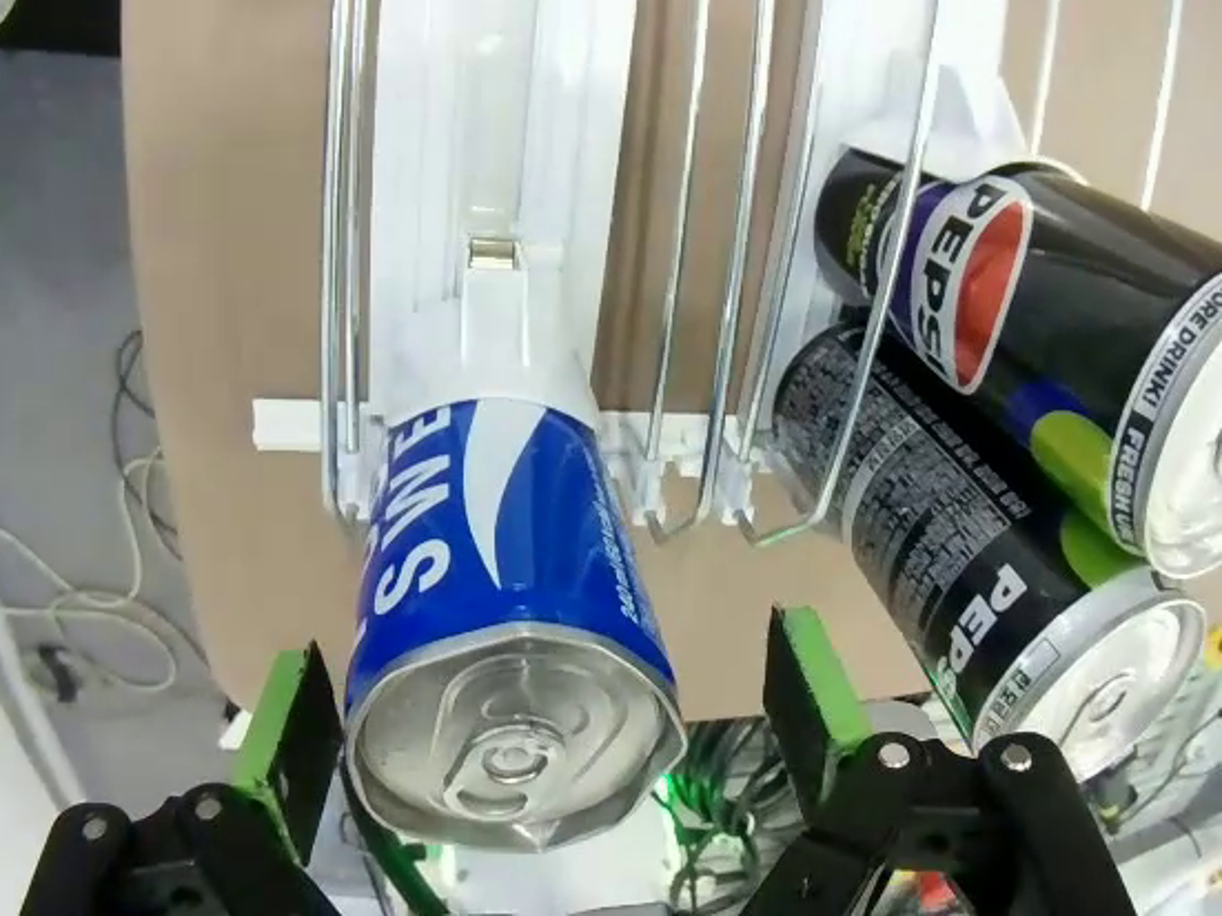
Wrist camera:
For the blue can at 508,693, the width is 4.6 cm.
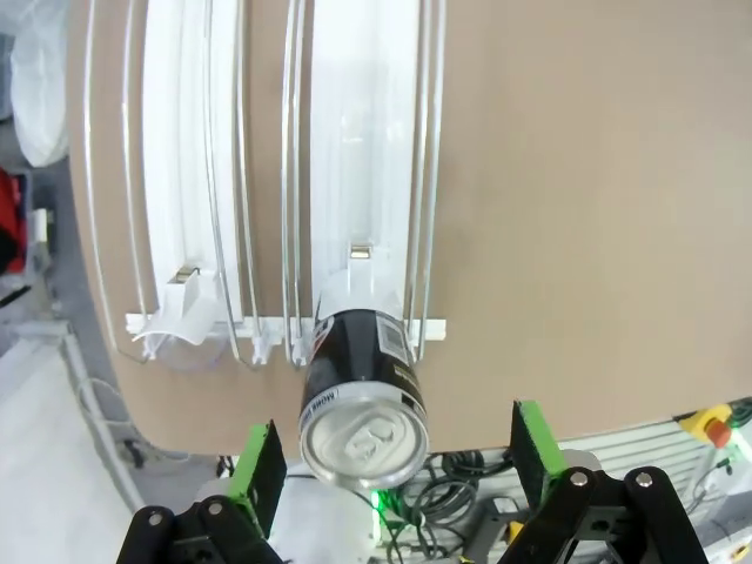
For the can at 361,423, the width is 5.0 cm.
